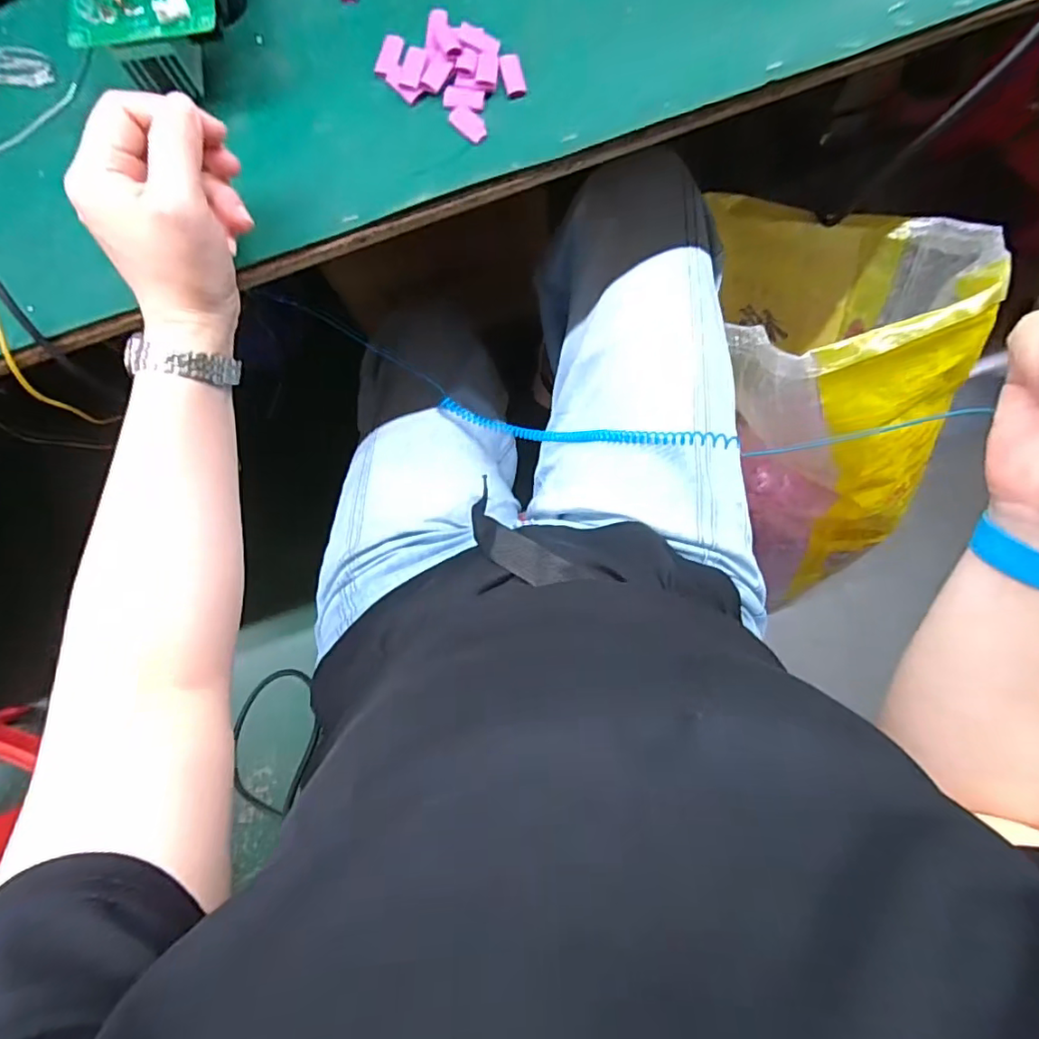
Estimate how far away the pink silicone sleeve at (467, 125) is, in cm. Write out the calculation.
Edges: (450, 110), (484, 139)
Physical size: about 2.7 cm
Apparent size = sqrt((484 - 450)^2 + (139 - 110)^2) = 45 px
Focal length: about 560 px
Depth = focal length * physical size / apparent size = 560 * 2.7 / 45 = 33.6 cm
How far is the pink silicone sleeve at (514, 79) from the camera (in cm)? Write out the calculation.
Edges: (506, 53), (518, 98)
Physical size: about 2.8 cm
Apparent size = sqrt((518 - 506)^2 + (98 - 53)^2) = 47 px
Depth = focal length * physical size / apparent size = 560 * 2.8 / 47 = 33.4 cm
